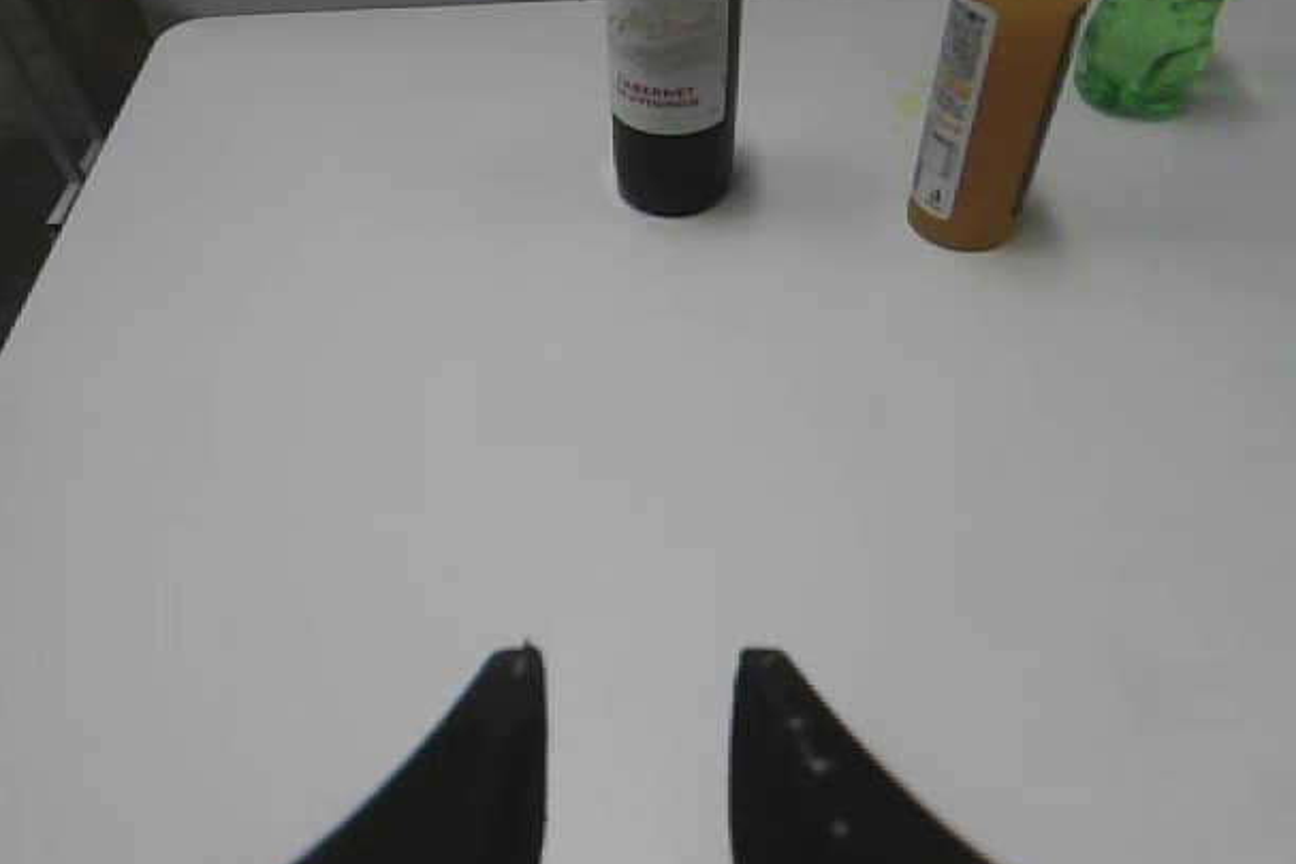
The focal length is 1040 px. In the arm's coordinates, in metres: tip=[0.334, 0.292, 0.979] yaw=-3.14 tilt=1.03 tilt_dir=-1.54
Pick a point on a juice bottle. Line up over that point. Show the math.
Juice bottle: at (1013, 16)
Going straight down, the gripper lands: below the image
Gap right in the image ~ 0.142 m
Gap up in the image ~ 0.337 m
Image right, in the arm's axes = (cos(yaw), sin(yaw)) = (cos(-3.14), sin(-3.14)) = (-1.000, -0.002)
Image up, in the arm's axes = (-sin(yaw), cos(yaw)) = (0.002, -1.000)
Move = gap right * image right + gap up * image up = 0.142 * (-1.000, -0.002) + 0.337 * (0.002, -1.000) = (-0.141, -0.337) m
New position = tip + move = (0.334, 0.292) + (-0.141, -0.337) = (0.193, -0.045) m
Distance to move = sqrt((-0.141)**2 + (-0.337)**2) = 0.365 m
Lined up before moving (within 0.02 m)? 0.365 >= 0.02, so no
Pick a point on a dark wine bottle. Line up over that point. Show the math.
Dark wine bottle: at (671, 16)
Going straight down, the gripper lands: below the image
Gap right in the image ~ 0.010 m
Gap up in the image ~ 0.361 m
Image right, in the arm's axes = (cos(yaw), sin(yaw)) = (cos(-3.14), sin(-3.14)) = (-1.000, -0.002)
Image up, in the arm's axes = (-sin(yaw), cos(yaw)) = (0.002, -1.000)
Move = gap right * image right + gap up * image up = 0.010 * (-1.000, -0.002) + 0.361 * (0.002, -1.000) = (-0.009, -0.361) m
New position = tip + move = (0.334, 0.292) + (-0.009, -0.361) = (0.325, -0.069) m
Distance to move = sqrt((-0.009)**2 + (-0.361)**2) = 0.361 m
Lined up before moving (within 0.02 m)? 0.361 >= 0.02, so no
